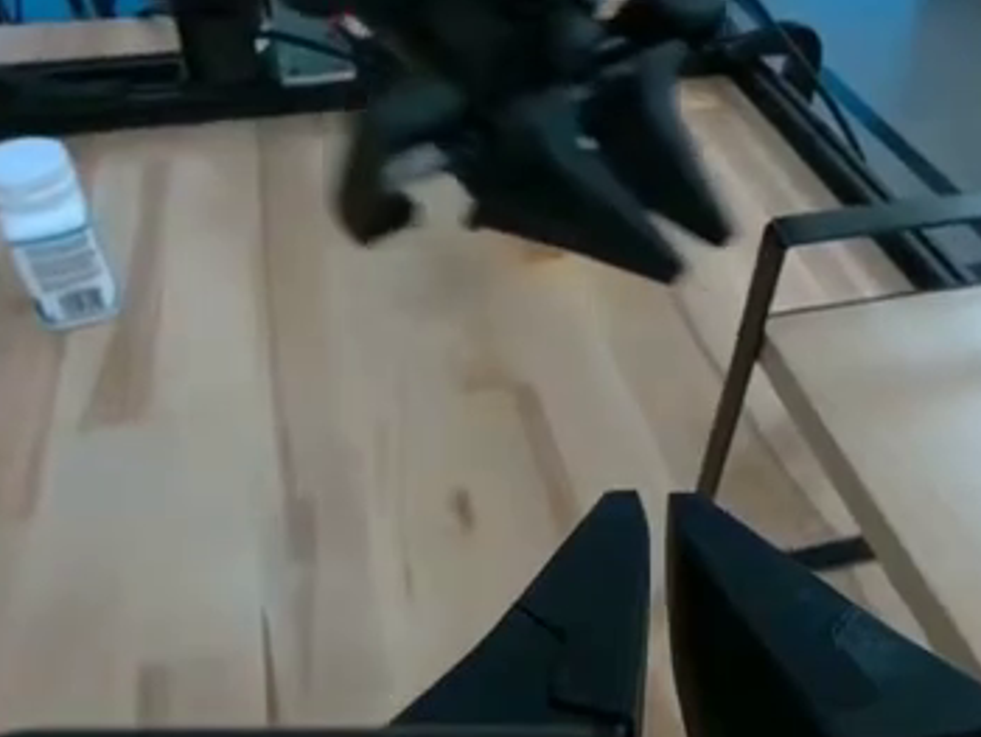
To reach the horizontal middle of the picture, the label must slide right.
To get the white bottle seen at 26,177 to the position of the label seen at 65,270, move it in camera terms 0.004 meters to the right, 0.039 meters down and 0.025 meters forward.
